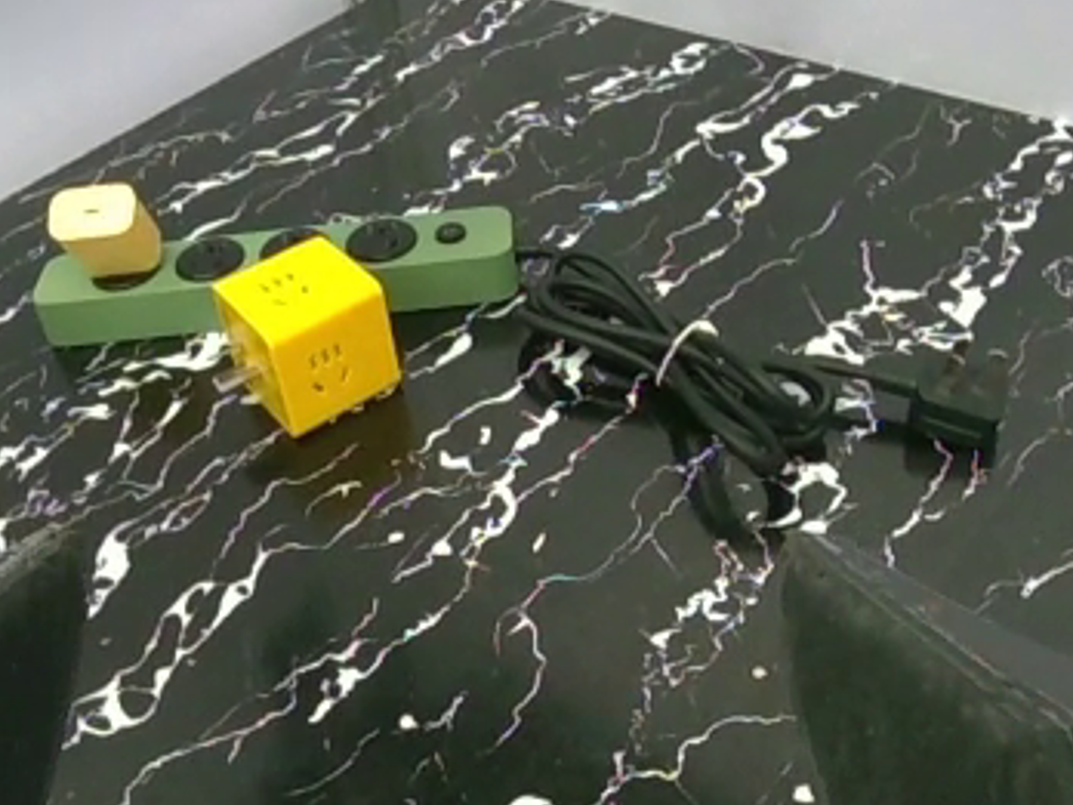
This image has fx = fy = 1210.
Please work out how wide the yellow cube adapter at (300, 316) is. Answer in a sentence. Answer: A grasp on the yellow cube adapter at (300, 316) requires a jaw opening of about 3.0 inches.
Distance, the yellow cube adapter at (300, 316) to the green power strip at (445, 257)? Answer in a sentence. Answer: The vector from the yellow cube adapter at (300, 316) to the green power strip at (445, 257) has a length of 4.0 inches.
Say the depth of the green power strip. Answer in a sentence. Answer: The scene depth at the green power strip is 23.5 inches.
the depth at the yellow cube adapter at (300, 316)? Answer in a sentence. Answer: Seen from the camera, the yellow cube adapter at (300, 316) lies at a depth of 20.7 inches.
